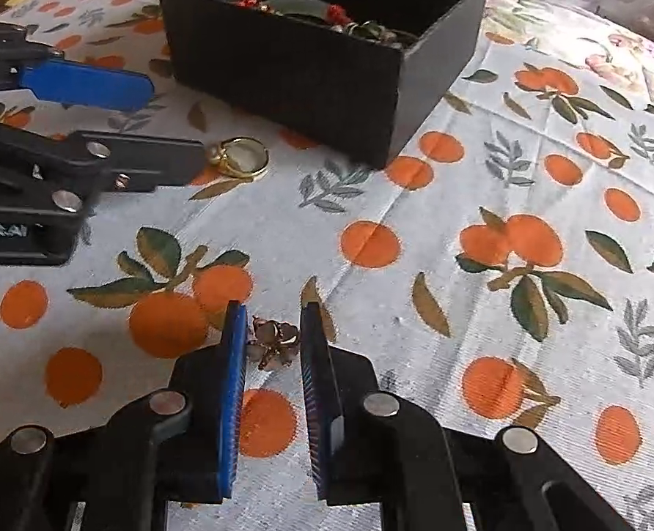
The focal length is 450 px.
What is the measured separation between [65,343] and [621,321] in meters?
0.200

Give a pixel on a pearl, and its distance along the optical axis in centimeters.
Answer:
(243,154), 18.6 centimeters

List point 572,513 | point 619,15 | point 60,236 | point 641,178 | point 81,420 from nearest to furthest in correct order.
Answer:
point 572,513 → point 60,236 → point 81,420 → point 641,178 → point 619,15

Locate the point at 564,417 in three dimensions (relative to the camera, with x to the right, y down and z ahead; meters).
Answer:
(0.078, 0.051, 0.127)

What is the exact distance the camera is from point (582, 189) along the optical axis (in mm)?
186

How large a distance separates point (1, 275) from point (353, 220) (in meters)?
0.140

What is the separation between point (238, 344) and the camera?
102 mm

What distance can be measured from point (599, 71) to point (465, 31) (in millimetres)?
854

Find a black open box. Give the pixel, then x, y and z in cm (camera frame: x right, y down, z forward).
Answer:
(313,63), at (-0.4, -7.6, 15.9)

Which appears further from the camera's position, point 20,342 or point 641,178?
point 641,178

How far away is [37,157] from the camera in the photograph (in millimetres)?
97

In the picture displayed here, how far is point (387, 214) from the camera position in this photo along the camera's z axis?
6.74 inches

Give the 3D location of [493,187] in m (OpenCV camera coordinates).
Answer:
(0.072, -0.031, 0.183)

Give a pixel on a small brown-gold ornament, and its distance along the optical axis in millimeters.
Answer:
(271, 340), 131 millimeters

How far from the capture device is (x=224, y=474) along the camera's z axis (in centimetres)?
7.1

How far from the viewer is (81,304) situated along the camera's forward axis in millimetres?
140

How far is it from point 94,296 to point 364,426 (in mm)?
108

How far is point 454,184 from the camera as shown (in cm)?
18.2

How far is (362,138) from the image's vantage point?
17.5 cm

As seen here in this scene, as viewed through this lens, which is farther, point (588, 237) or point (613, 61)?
point (613, 61)
